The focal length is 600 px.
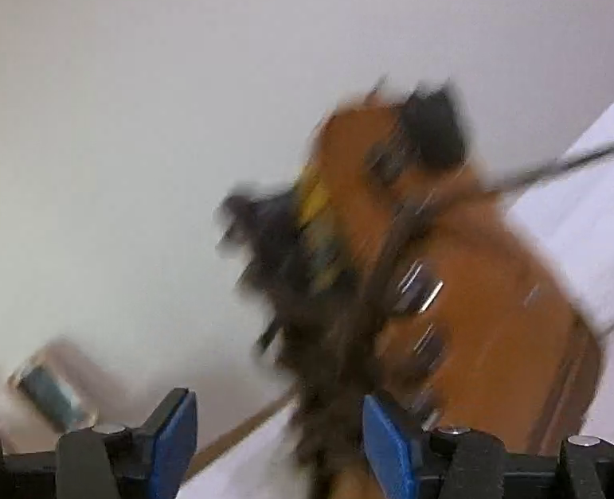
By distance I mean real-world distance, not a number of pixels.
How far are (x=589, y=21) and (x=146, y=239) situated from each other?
4.564 ft

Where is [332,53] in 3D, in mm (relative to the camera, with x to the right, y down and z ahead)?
(68, -500, 1476)

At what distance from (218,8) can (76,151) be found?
1.737 ft

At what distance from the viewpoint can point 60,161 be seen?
149.4cm

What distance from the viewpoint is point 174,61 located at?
1.45 m

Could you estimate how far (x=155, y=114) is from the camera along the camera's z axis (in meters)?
1.49

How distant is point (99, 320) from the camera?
161.9 cm

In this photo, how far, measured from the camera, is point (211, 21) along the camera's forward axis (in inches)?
56.23

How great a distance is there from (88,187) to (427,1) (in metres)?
1.02

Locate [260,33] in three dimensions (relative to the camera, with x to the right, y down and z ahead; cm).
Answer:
(-11.3, -54.7, 144.9)

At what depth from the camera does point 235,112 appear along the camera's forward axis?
1.50 meters

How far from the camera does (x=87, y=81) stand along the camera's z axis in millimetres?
1444

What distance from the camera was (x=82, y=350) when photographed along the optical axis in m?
1.64

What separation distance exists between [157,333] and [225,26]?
2.813 ft
